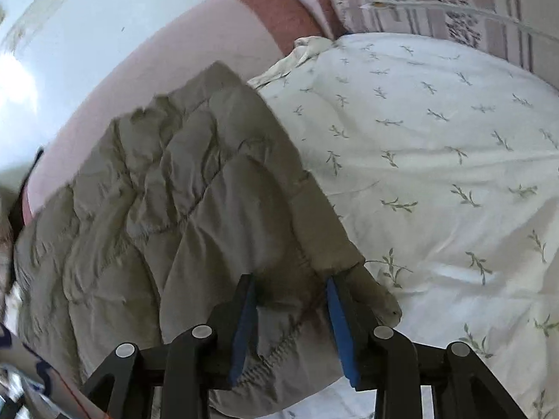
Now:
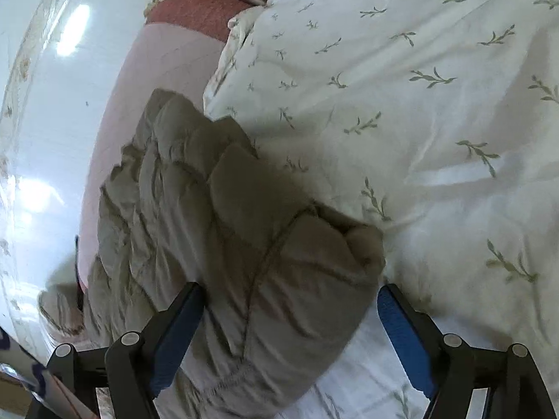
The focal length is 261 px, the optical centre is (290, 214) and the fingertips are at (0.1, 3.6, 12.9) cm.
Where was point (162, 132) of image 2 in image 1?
[230, 116]
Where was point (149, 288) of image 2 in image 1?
[153, 257]
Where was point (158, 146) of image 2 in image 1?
[217, 125]
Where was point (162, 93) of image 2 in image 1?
[226, 70]
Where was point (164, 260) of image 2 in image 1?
[200, 243]
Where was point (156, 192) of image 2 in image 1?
[206, 171]
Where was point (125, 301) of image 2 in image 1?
[106, 256]
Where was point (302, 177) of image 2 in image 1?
[340, 223]
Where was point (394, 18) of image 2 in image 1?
[453, 132]
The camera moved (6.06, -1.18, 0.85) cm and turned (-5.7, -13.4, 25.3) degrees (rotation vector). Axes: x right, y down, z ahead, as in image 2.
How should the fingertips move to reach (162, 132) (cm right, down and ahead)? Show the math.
In image 1: (230, 116)
Lens distortion: too large to triangulate
Estimated depth ≈ 16.9 cm
Right of the camera ≈ -9.4 cm
Down from the camera ≈ -6.1 cm
From the fingertips = (right, down, depth) - fingertips = (-9.4, -6.1, 16.9) - (0.1, 3.6, 12.9) = (-9.5, -9.7, 4.0) cm
Is that point where the fingertips would close? no
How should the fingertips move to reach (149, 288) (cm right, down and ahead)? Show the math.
In image 1: (153, 257)
Lens distortion: too large to triangulate
Estimated depth ≈ 15.5 cm
Right of the camera ≈ -9.7 cm
Down from the camera ≈ 5.0 cm
From the fingertips = (right, down, depth) - fingertips = (-9.7, 5.0, 15.5) - (0.1, 3.6, 12.9) = (-9.8, 1.4, 2.6) cm
Is that point where the fingertips would close? no
